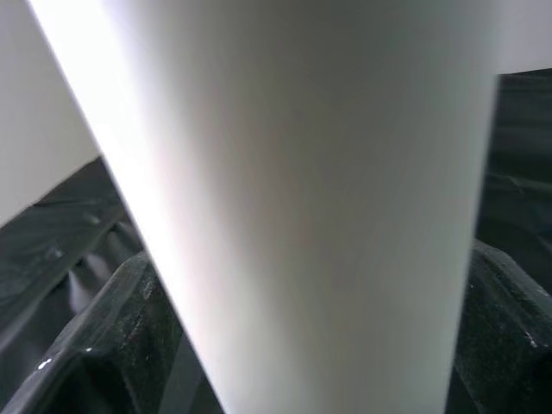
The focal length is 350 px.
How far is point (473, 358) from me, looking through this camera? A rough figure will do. 7 centimeters.
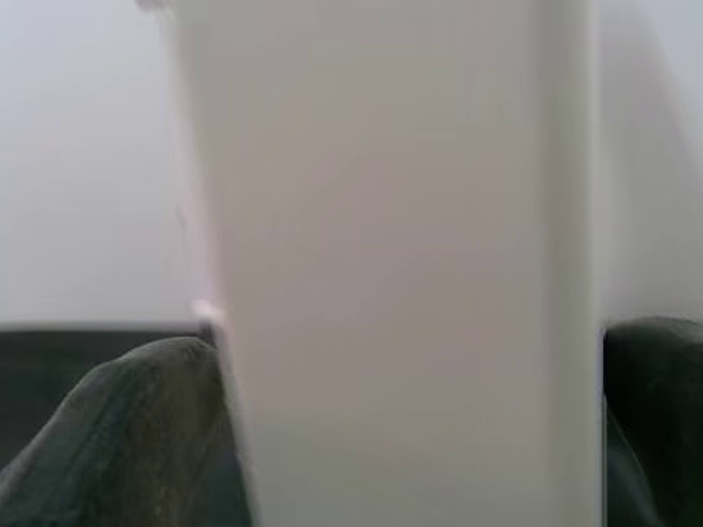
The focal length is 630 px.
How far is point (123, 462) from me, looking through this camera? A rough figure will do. 6 centimeters.
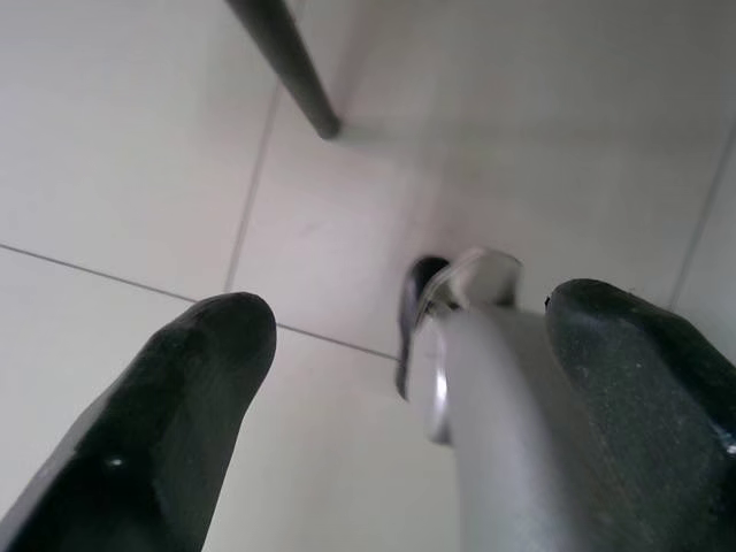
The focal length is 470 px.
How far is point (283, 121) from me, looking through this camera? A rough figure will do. 59 centimeters.
